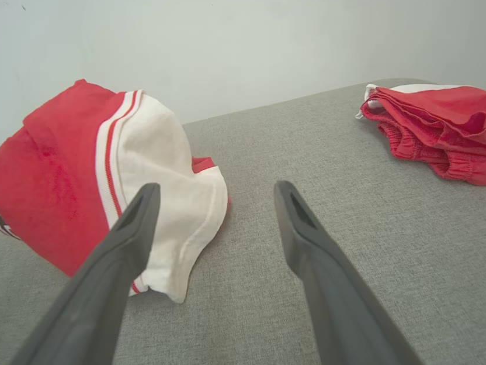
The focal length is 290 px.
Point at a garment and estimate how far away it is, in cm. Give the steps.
Location: (52, 184)
Opposite edges: (56, 267), (163, 105)
Size in the image = sqrt((163 - 56)**2 + (267 - 105)**2) = 194 px
Real size ~ 13.5 cm
Distance from the camera = focal length * real size / size in the image = 290 * 13.5 / 194 = 20.2 cm
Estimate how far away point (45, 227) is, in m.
0.18
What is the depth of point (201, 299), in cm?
20.0
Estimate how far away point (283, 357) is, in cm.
16.3
